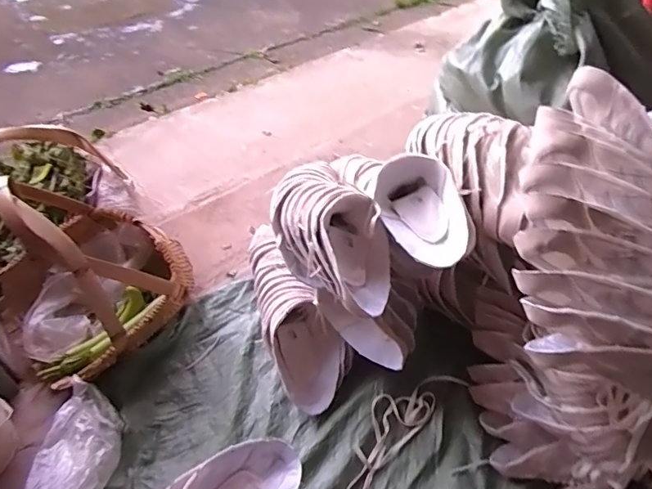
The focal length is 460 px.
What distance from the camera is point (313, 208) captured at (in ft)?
2.694

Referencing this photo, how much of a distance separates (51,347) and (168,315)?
288mm

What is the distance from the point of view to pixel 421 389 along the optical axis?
98.6 cm

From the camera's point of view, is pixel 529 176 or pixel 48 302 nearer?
pixel 529 176

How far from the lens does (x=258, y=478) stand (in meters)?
0.808

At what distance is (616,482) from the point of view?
2.290 ft

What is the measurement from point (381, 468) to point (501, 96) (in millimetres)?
1000

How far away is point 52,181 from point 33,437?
2.253ft

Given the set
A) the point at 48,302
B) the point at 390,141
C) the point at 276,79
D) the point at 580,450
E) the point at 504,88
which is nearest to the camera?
the point at 580,450

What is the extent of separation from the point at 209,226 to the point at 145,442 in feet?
2.342

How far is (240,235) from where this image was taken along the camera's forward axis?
1457 millimetres

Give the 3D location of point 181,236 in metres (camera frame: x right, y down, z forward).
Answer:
(-0.442, -0.025, 1.431)

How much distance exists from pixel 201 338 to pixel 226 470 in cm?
38.9

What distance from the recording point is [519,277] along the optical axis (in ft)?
2.130

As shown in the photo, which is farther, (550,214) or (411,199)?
(411,199)

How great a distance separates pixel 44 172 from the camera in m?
1.331

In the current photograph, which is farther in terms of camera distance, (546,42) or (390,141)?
(390,141)

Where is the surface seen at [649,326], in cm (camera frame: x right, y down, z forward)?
(41.9, 10.6, 58.2)

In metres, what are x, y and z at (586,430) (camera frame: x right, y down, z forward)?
(0.397, 0.283, 0.693)

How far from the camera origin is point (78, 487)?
30.21 inches

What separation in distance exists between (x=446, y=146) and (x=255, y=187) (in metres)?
0.870

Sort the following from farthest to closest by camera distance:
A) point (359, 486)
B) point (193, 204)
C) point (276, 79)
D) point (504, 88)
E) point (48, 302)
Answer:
point (276, 79), point (193, 204), point (504, 88), point (48, 302), point (359, 486)

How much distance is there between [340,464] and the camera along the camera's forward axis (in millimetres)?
873
